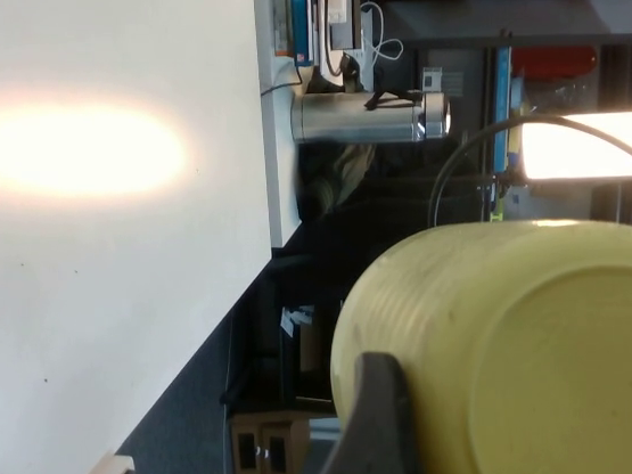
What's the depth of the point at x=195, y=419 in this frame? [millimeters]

2902

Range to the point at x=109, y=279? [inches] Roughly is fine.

20

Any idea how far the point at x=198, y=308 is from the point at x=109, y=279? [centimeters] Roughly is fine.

18

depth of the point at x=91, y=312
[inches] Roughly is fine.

19

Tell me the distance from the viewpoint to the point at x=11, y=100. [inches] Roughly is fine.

16

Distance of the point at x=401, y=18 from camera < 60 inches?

nope

